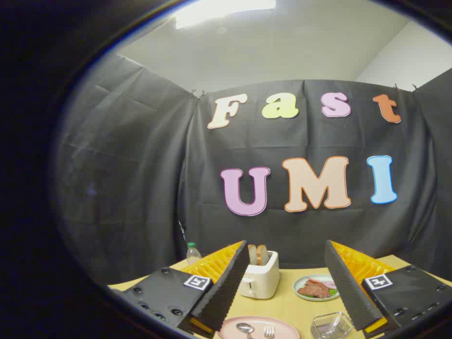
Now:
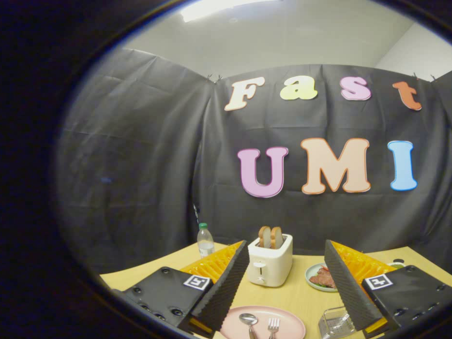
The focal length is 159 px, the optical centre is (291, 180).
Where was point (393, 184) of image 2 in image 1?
[373, 198]
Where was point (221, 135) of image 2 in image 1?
[205, 154]
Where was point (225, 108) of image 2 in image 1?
[208, 126]
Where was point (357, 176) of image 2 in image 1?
[338, 193]
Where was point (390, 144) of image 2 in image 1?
[369, 159]
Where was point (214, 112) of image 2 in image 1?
[197, 130]
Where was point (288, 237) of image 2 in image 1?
[274, 253]
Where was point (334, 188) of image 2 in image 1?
[315, 206]
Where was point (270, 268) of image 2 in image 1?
[259, 282]
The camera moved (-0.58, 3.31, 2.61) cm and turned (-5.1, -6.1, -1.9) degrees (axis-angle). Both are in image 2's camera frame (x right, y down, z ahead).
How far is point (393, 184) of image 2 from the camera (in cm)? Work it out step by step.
In image 1: (373, 198)
Lens distortion: too large to triangulate
Depth ≈ 64.5 cm
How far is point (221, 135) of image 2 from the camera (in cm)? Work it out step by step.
In image 1: (205, 154)
Lens distortion: too large to triangulate
Depth ≈ 83.1 cm
